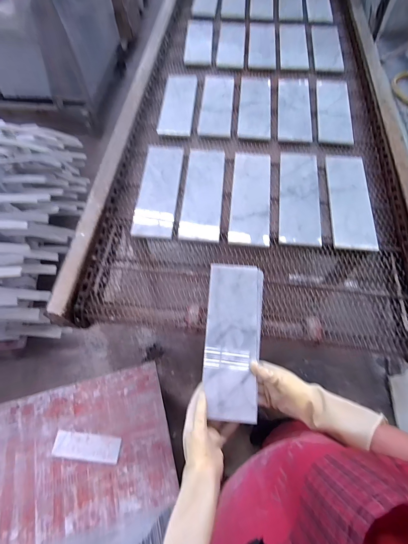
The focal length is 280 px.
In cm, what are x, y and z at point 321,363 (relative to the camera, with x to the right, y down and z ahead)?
(55.6, 43.2, 132.6)

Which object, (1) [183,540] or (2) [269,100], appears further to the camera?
(2) [269,100]

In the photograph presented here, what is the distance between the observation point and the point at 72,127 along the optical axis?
2090 millimetres

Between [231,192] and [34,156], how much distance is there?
1274 mm

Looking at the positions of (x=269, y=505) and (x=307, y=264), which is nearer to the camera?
(x=269, y=505)

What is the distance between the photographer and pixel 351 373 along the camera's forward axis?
51.10 inches

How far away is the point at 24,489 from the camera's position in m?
0.964

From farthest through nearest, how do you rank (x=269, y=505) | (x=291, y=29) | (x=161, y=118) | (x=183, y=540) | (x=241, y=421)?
(x=291, y=29) → (x=161, y=118) → (x=241, y=421) → (x=183, y=540) → (x=269, y=505)

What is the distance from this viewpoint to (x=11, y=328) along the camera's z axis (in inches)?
44.53

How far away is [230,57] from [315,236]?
0.927m

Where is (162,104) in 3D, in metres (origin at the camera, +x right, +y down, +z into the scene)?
(-0.149, -0.592, 0.992)

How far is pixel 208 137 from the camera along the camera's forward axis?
3.015 ft

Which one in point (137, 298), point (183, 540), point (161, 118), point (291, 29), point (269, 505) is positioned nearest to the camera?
point (269, 505)

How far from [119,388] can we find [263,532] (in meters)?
0.942

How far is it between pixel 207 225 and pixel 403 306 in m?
0.510

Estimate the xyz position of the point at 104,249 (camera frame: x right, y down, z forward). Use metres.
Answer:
(-0.257, -0.058, 0.724)

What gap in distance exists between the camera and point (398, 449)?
38.0 cm

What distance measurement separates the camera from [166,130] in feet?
3.046

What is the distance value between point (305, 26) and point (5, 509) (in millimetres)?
2308

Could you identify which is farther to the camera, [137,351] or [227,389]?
[137,351]

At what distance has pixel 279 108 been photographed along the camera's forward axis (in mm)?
992

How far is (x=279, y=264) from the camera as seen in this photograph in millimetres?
707

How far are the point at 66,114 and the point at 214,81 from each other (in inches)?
58.01
